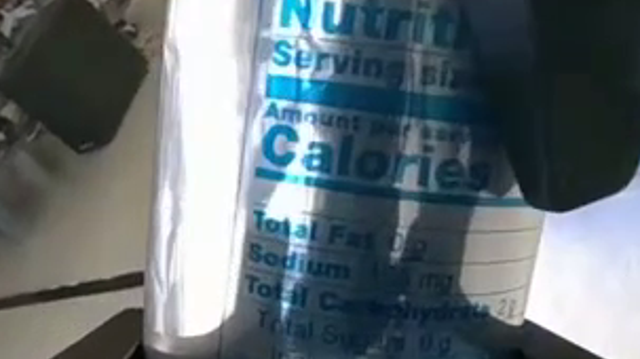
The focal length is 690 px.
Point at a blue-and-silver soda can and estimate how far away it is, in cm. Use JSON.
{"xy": [345, 239], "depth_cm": 7.0}
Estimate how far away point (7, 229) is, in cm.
361.4
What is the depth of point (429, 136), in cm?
6.8
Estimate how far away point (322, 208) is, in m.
0.070
